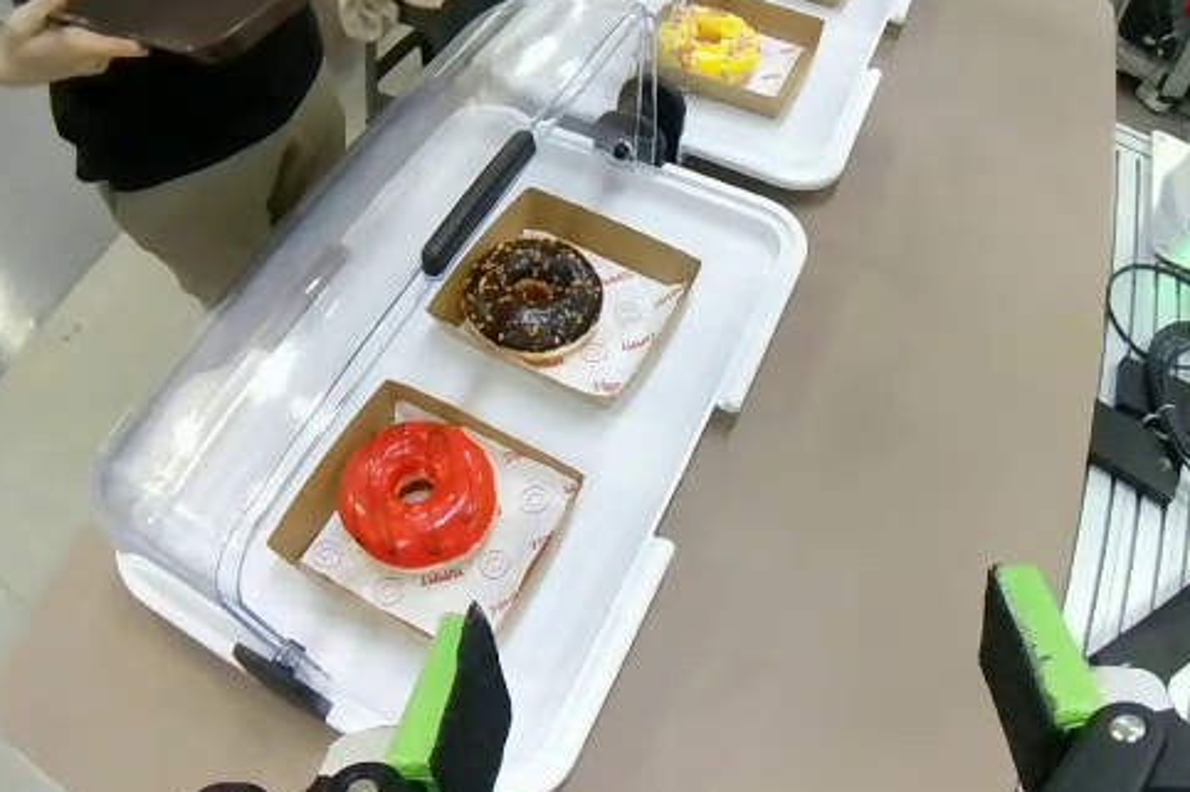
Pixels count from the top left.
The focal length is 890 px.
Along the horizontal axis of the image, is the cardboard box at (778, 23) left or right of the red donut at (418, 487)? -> Right.
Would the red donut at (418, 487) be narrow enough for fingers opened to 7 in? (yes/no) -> Yes.
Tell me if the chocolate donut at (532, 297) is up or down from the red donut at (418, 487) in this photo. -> Up.
